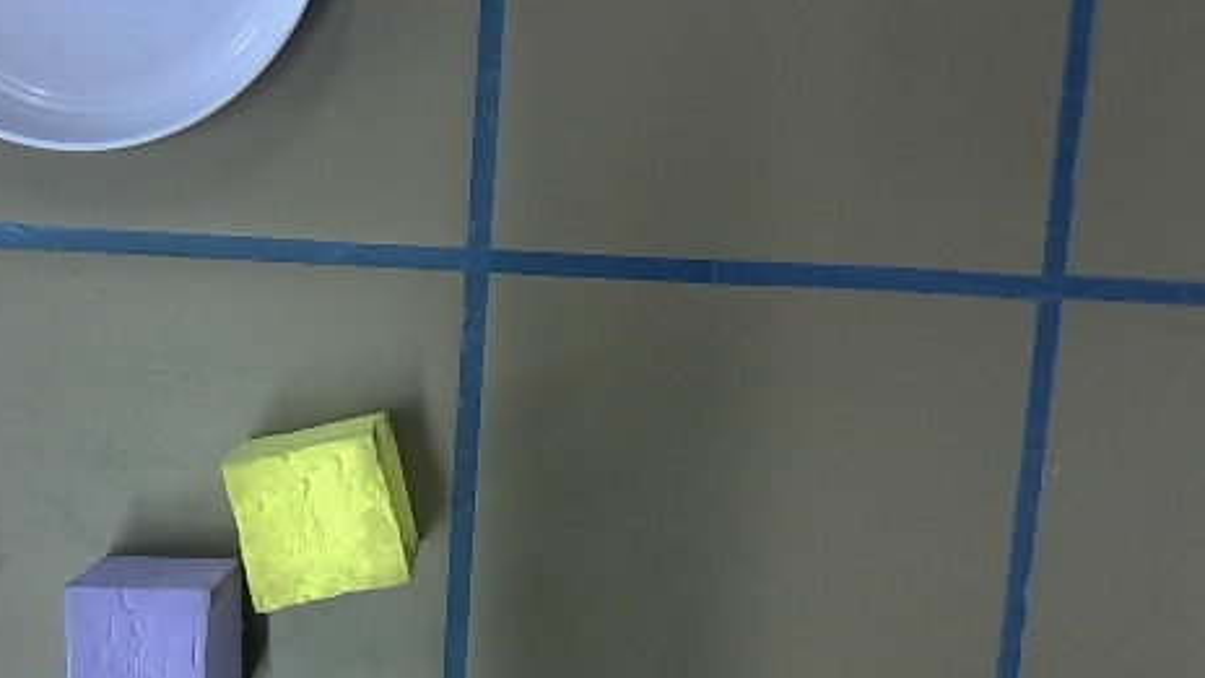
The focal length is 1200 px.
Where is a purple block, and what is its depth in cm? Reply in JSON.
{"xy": [154, 627], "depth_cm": 45.9}
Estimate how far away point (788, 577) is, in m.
0.516
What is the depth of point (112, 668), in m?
0.460
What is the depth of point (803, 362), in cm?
50.6
